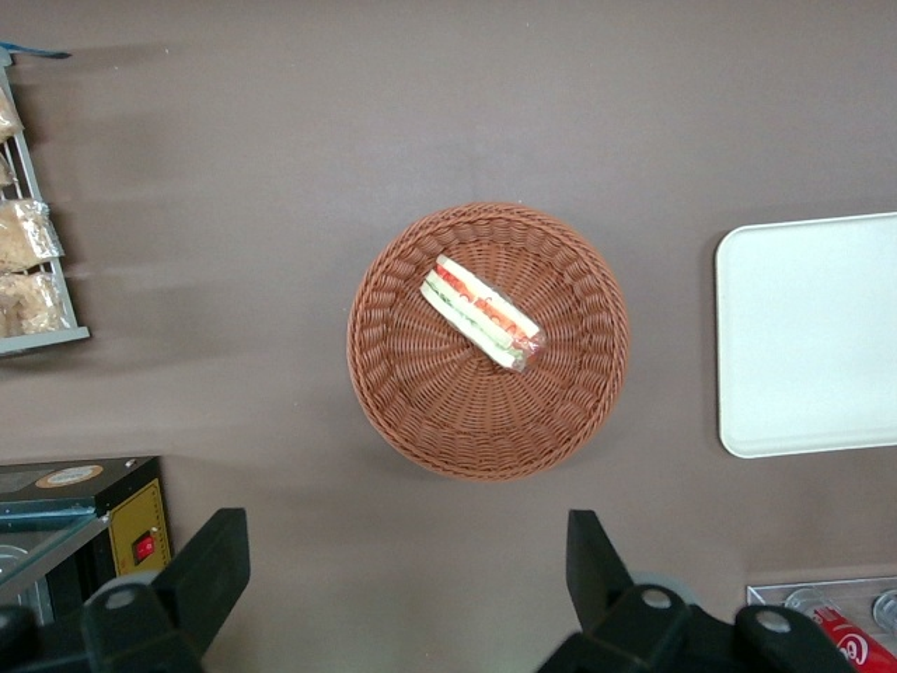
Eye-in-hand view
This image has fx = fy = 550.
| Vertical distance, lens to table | 24.2 in. |
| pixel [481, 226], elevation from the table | 1.7 in. |
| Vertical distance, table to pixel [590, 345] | 1.0 in. |
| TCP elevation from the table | 18.1 in. |
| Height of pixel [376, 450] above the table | 0.0 in. |
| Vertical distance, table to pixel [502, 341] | 4.9 in. |
